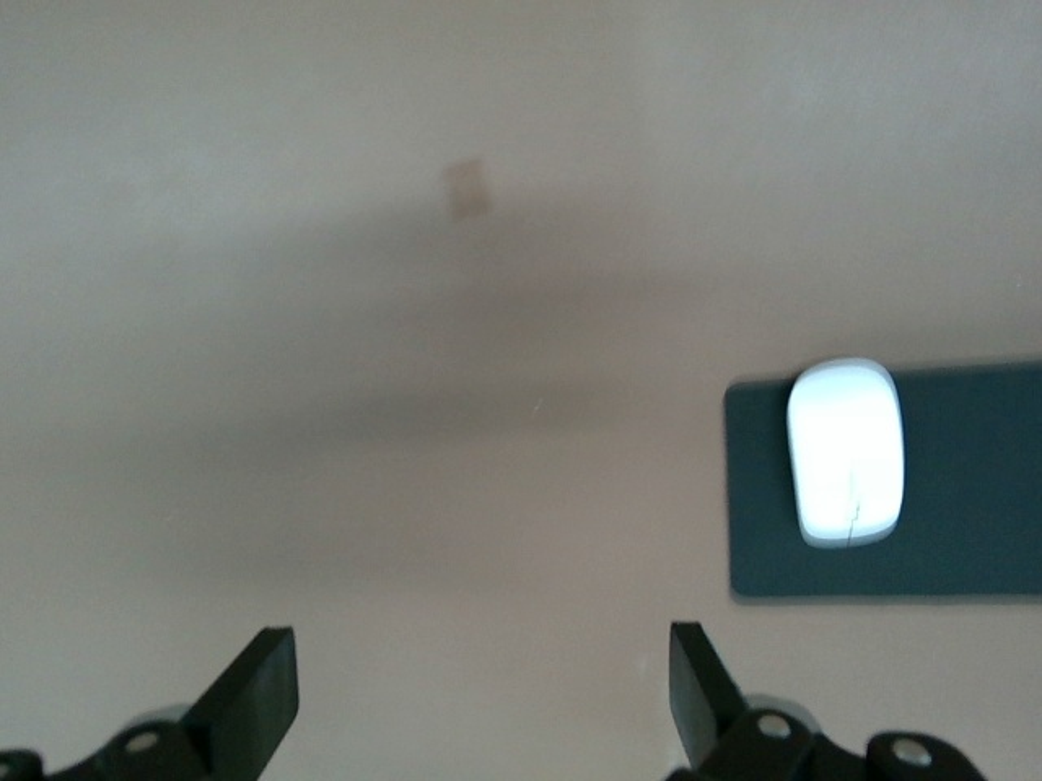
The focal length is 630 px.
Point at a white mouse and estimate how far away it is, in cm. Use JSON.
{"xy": [844, 407], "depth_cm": 35.6}
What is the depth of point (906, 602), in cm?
41.1
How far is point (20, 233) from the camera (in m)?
0.415
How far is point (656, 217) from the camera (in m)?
0.346
